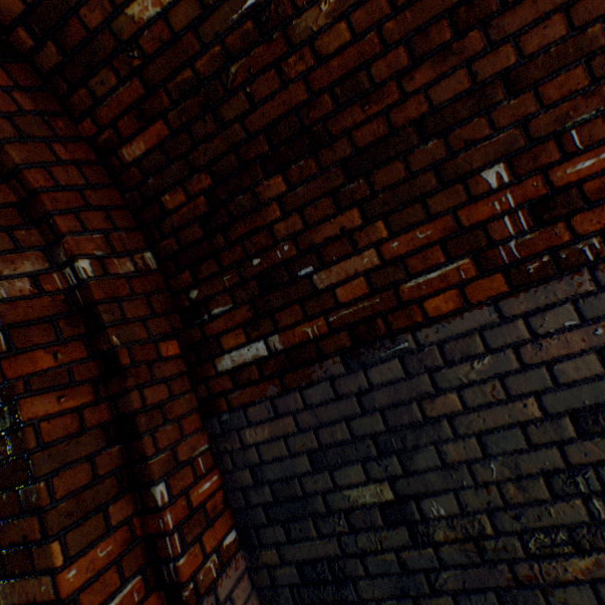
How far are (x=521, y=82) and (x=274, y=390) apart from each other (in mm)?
1544

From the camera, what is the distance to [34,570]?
1.05 m

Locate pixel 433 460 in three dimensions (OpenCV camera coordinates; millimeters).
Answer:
(520, 633, 1288)

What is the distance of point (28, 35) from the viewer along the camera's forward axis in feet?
4.33

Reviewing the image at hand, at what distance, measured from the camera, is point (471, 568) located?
1246 millimetres

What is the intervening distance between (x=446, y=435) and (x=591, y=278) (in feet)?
2.50

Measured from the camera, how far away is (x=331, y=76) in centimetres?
126

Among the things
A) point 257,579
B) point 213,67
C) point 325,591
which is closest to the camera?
point 213,67

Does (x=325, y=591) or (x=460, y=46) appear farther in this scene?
(x=325, y=591)

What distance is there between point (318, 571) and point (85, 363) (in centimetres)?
137

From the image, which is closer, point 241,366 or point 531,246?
point 531,246

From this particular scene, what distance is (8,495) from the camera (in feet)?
3.59

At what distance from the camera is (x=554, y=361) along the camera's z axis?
3.78 feet

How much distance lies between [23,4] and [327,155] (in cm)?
137

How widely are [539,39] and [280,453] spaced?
6.21 feet

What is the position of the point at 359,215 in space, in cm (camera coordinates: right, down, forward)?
(24, -36, 133)

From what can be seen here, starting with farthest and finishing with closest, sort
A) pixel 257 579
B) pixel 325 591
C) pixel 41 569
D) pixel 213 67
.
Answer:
pixel 257 579 → pixel 325 591 → pixel 213 67 → pixel 41 569

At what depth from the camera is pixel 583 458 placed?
1131 millimetres

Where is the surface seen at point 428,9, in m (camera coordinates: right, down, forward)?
(0.45, -1.05, 1.14)

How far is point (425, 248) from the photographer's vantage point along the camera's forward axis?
1.27m

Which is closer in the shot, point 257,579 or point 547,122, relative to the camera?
point 547,122

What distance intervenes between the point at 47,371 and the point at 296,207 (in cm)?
115

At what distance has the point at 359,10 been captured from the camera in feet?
3.86
